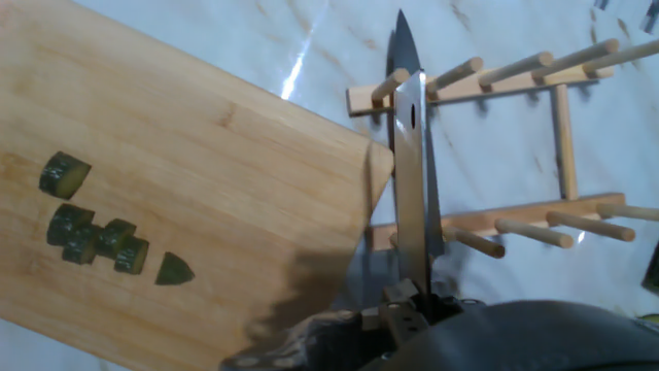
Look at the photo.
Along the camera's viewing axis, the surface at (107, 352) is 35.2 cm out.
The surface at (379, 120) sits 37.8 cm from the camera.
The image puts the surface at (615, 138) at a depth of 39.5 cm.
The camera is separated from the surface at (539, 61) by 27.2 cm.
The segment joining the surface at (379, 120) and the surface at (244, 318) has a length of 18.9 cm.
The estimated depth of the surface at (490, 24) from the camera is 38.0 cm.
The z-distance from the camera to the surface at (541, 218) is 37.7 cm.
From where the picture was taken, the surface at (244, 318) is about 36.0 cm away.
